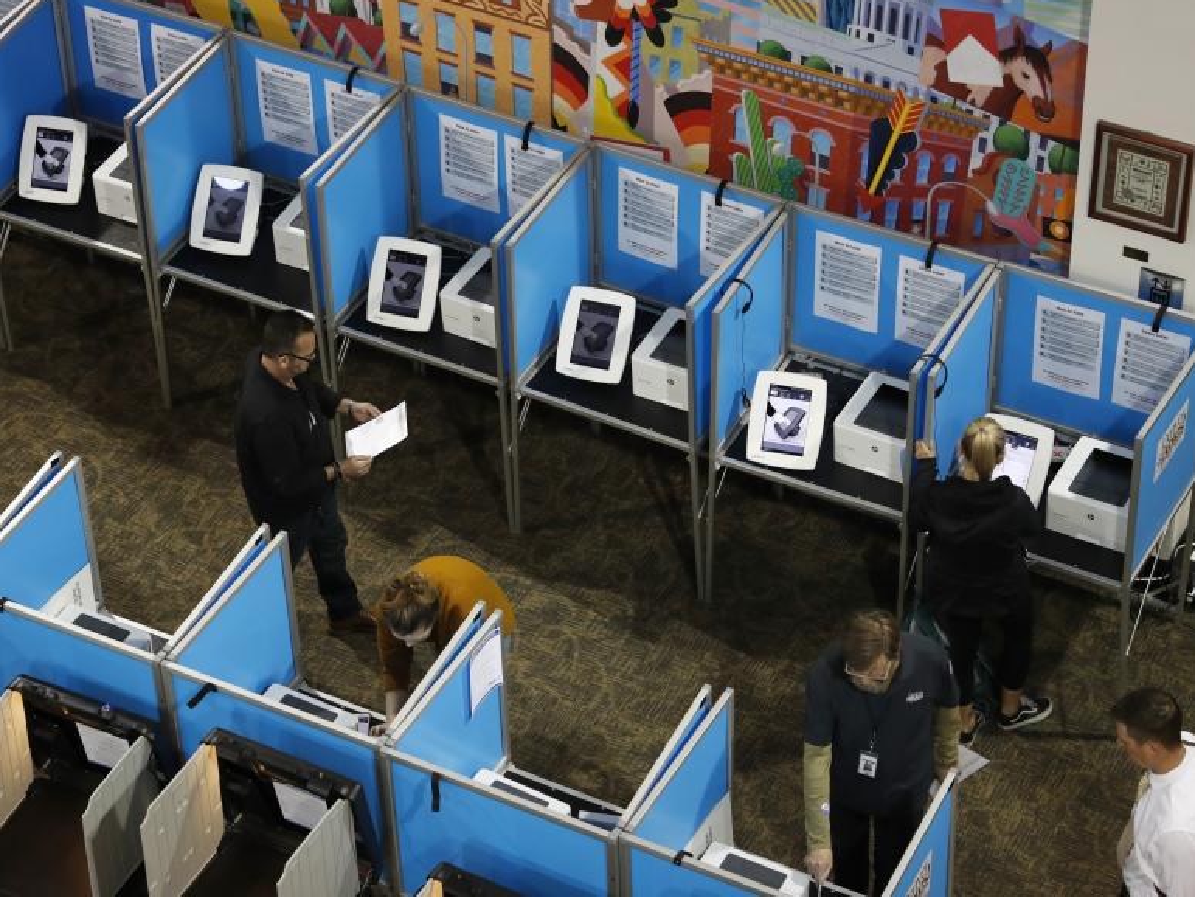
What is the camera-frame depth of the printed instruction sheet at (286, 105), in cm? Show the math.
Opposite edges: (256, 59), (315, 153)
Physical span across the line of sight ≈ 41.3 cm
Span in the image = √((315 - 256)² + (153 - 59)²) = 111 px
Focal length ≈ 2300 px
Depth = focal length × physical span / span in the image = 2300 × 41.3 / 111 = 855.8 cm
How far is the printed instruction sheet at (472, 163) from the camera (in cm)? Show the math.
Opposite edges: (439, 115), (497, 212)
Physical span across the line of sight ≈ 40.2 cm
Span in the image = √((497 - 439)² + (212 - 115)²) = 113 px
Depth = focal length × physical span / span in the image = 2300 × 40.2 / 113 = 818.2 cm
